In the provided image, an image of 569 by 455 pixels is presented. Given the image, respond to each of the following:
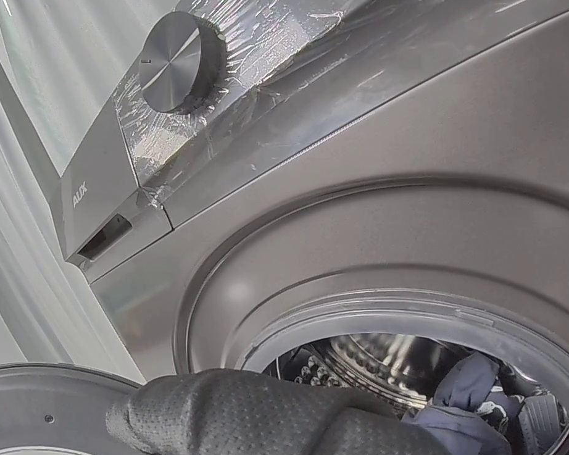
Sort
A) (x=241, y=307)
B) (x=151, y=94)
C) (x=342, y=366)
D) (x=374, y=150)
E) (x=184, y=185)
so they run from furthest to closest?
1. (x=342, y=366)
2. (x=241, y=307)
3. (x=184, y=185)
4. (x=151, y=94)
5. (x=374, y=150)

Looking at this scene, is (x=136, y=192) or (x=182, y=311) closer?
(x=136, y=192)

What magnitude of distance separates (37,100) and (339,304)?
1463 millimetres

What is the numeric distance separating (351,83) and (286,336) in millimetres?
162

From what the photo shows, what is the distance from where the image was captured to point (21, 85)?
103.6 centimetres

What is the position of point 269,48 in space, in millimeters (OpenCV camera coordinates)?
(-4, -85, 144)

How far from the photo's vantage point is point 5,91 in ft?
3.372

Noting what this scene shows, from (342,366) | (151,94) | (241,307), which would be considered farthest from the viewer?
(342,366)

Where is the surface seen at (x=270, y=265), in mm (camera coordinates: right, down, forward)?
(-9, 25, 214)

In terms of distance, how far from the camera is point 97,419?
0.782 ft

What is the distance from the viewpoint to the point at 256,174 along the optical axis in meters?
0.180

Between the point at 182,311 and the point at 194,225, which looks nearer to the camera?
the point at 194,225

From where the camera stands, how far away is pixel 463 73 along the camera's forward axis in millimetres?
120

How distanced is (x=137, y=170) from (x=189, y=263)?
0.260 ft

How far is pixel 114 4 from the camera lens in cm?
78.9

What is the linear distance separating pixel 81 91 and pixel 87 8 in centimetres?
29.2

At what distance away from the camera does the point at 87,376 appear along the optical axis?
0.255 metres

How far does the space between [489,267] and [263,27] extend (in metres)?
0.159

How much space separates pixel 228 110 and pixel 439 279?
142 millimetres

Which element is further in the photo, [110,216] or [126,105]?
[110,216]

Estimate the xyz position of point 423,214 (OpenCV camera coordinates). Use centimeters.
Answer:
(6.9, -0.7, 15.7)

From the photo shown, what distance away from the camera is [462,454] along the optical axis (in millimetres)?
295

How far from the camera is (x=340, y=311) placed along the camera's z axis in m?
0.193
